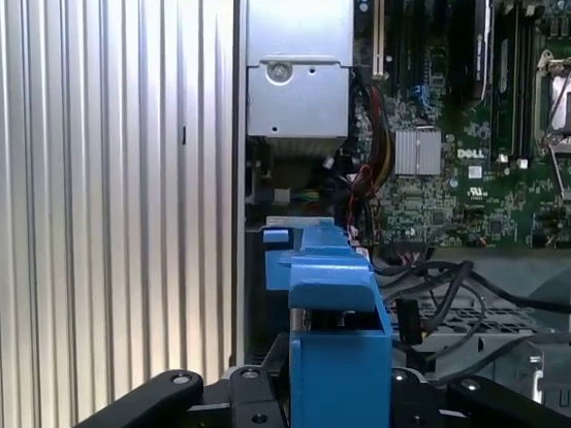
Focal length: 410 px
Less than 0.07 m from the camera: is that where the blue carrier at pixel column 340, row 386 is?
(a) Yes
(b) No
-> b
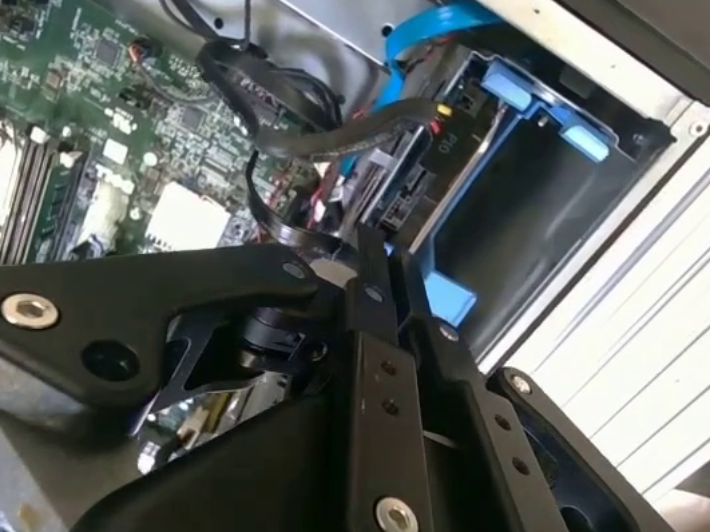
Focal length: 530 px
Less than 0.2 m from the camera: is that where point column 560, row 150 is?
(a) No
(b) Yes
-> a
